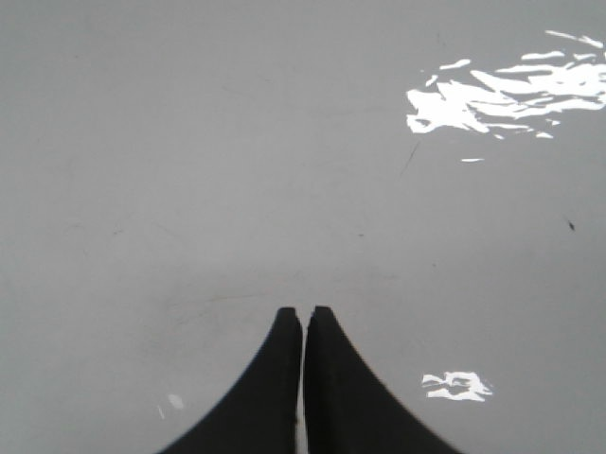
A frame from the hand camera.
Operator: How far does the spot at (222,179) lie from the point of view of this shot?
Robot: Somewhere near 20.8 centimeters.
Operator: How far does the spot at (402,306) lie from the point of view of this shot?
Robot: Somewhere near 18.1 centimeters.
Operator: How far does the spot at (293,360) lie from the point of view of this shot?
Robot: Somewhere near 8.7 centimeters.
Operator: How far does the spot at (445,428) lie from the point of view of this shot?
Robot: Somewhere near 16.8 centimeters.
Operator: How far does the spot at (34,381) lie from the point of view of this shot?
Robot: Somewhere near 19.8 centimeters.
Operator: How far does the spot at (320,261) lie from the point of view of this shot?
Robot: Somewhere near 19.2 centimeters.
